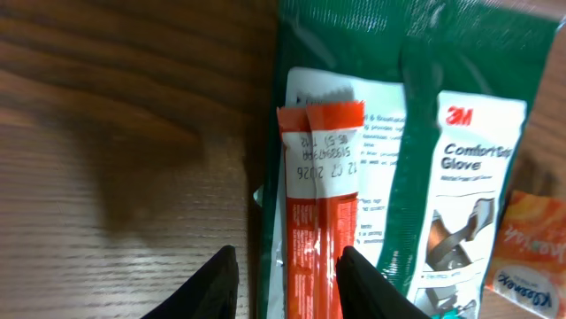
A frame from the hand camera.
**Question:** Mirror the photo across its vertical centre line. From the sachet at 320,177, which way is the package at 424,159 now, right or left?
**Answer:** left

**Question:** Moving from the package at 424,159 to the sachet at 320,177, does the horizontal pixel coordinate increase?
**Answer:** no

